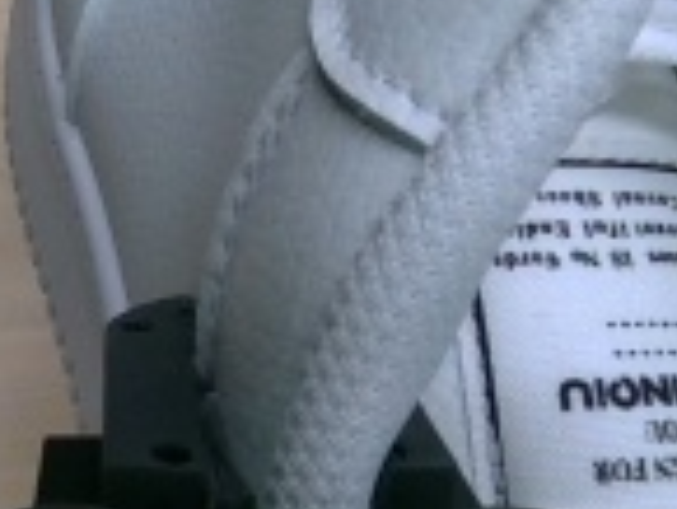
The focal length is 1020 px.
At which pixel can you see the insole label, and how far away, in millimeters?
(632,389), 131 millimeters

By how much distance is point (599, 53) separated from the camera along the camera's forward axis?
8.9 cm

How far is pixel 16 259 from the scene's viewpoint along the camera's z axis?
0.921 ft

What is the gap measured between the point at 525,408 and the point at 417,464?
47 millimetres

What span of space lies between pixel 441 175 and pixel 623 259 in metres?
0.060

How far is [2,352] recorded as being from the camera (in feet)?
0.851

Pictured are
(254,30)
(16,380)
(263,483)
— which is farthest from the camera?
(16,380)

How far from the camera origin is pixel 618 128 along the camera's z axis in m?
0.144

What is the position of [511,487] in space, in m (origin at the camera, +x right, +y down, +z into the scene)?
(0.020, 0.028, 0.123)

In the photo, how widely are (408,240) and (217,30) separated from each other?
0.192ft

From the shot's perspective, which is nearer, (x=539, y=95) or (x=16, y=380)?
(x=539, y=95)

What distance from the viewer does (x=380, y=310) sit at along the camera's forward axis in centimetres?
8.2

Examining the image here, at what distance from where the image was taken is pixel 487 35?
91mm

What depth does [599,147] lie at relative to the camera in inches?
5.61

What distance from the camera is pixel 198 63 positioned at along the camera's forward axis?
0.132 meters

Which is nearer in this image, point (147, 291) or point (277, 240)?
point (277, 240)

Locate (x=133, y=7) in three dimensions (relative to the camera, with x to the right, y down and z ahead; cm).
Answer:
(-3.1, -3.7, 15.3)

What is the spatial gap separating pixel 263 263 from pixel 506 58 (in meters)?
0.026
